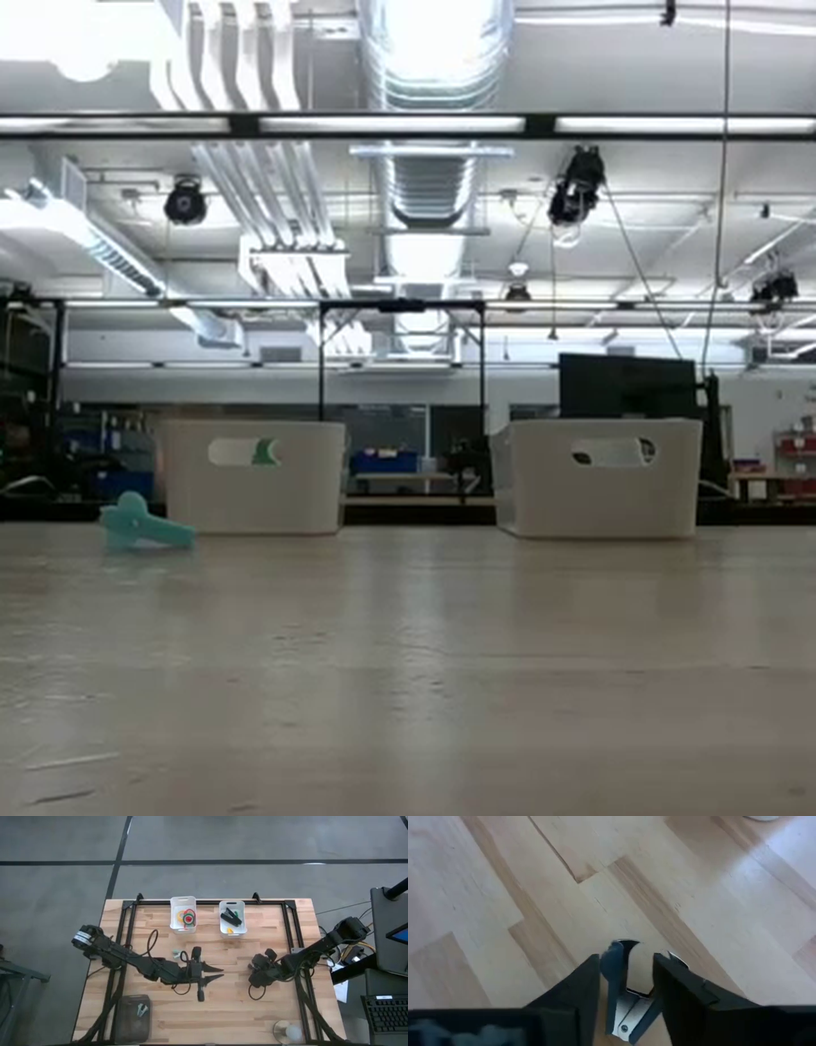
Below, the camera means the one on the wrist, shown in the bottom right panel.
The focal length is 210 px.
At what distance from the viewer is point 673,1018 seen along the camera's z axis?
8.1 centimetres

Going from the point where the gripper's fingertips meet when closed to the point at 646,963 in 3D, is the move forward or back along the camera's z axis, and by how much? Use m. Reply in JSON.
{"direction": "forward", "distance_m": 0.026}

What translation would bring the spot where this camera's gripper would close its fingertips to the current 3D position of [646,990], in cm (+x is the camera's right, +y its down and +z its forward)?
(1.1, 1.9, 2.0)

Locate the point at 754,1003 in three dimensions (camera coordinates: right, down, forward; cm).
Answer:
(4.1, 2.1, 5.9)

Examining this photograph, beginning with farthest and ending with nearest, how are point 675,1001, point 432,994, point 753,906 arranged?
point 753,906
point 432,994
point 675,1001

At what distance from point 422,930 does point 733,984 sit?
20.7cm

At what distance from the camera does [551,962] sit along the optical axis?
0.439 feet

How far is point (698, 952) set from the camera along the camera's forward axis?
0.452ft

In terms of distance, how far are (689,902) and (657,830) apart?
65 mm

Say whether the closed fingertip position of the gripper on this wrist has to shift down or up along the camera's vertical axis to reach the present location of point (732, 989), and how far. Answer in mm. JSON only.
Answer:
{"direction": "down", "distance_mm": 19}

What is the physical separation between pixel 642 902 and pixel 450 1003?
0.138 meters

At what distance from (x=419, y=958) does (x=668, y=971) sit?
153 mm

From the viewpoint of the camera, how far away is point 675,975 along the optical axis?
0.079m

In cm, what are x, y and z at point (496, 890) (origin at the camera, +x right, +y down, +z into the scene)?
(-8.1, -2.8, 14.6)

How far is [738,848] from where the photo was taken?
0.164m

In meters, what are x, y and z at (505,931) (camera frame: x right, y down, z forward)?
(-0.071, 0.000, 0.138)

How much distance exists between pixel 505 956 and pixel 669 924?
11.1cm

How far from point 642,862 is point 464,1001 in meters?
0.150

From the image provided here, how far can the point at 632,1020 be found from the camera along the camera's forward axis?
0.120 m

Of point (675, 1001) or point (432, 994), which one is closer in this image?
point (675, 1001)

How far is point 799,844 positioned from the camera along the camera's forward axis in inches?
6.50

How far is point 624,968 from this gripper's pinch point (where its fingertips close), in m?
0.021

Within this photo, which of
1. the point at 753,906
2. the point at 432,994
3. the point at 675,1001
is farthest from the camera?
the point at 753,906

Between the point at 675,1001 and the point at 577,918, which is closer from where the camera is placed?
the point at 675,1001

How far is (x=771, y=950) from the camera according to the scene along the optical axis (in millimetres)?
140

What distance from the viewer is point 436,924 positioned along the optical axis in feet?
0.452
